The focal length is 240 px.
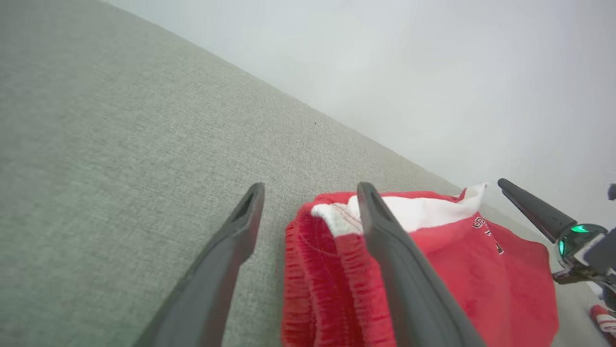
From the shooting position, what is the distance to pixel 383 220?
80 mm

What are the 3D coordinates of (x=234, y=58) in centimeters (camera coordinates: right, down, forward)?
(-13.2, -19.7, 42.7)

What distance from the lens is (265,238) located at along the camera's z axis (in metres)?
0.133

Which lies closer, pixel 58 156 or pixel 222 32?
pixel 58 156

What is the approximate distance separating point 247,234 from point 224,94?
0.173m

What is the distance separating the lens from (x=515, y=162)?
531mm

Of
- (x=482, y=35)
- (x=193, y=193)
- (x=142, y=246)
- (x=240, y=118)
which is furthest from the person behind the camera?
(x=482, y=35)

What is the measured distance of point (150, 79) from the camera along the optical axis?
18.4 centimetres

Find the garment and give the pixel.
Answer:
(505,289)

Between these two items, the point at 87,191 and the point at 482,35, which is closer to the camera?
the point at 87,191

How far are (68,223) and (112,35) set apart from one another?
196mm

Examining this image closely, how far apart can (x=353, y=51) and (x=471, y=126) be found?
0.971 feet

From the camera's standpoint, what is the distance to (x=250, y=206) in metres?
0.091

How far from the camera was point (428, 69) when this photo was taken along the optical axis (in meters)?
0.425

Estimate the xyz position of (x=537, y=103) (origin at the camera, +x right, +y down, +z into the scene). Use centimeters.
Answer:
(45.7, -12.4, 44.7)

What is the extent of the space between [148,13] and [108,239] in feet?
1.470

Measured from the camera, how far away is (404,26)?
387mm

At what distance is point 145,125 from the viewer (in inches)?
5.84
